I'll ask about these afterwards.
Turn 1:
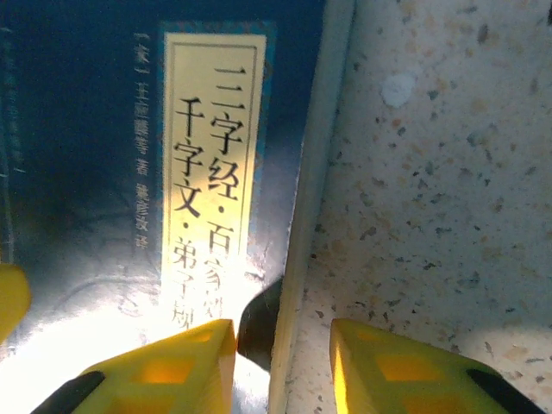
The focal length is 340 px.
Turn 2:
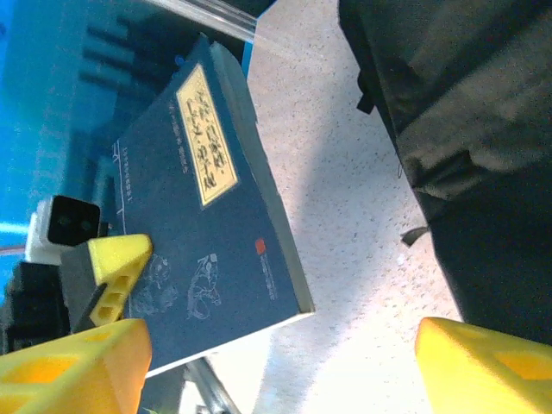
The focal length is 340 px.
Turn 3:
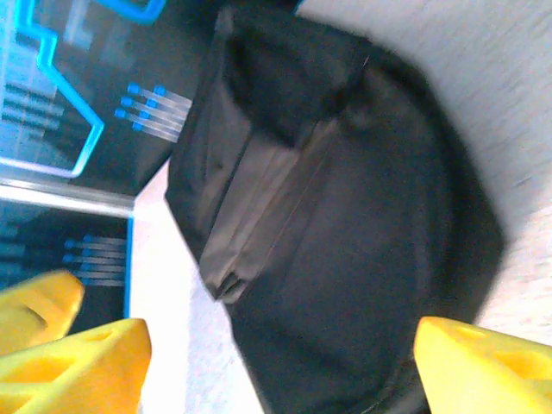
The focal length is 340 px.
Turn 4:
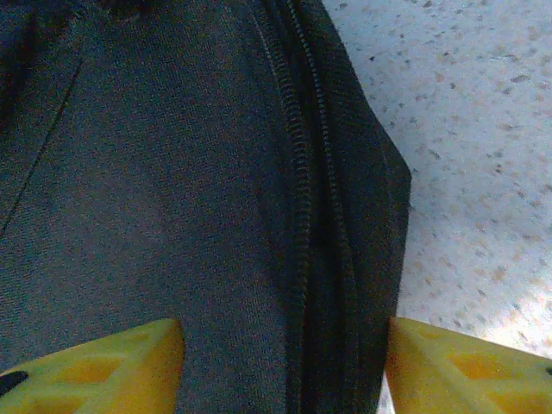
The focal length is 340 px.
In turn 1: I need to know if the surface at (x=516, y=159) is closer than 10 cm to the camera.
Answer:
Yes.
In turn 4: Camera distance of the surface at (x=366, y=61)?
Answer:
About 14.4 cm.
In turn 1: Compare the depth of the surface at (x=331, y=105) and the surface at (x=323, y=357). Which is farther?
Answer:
The surface at (x=323, y=357).
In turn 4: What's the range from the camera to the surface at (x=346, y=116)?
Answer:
About 8.9 cm.
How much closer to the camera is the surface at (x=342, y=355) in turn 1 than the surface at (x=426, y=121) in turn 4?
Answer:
5.7 cm.
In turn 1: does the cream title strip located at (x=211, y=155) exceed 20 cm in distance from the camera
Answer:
No.
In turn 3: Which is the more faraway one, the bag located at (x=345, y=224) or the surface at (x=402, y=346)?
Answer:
The bag located at (x=345, y=224).
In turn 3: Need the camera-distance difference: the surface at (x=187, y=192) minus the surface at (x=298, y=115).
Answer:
About 14.0 cm.
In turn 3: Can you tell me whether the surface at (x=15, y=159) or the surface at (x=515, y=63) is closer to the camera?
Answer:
The surface at (x=515, y=63).
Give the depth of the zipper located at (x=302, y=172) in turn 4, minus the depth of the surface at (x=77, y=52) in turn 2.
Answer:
-53.4 cm.
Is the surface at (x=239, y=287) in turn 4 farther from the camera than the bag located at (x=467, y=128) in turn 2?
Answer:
No.
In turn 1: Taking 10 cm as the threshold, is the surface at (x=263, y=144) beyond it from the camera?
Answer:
No.
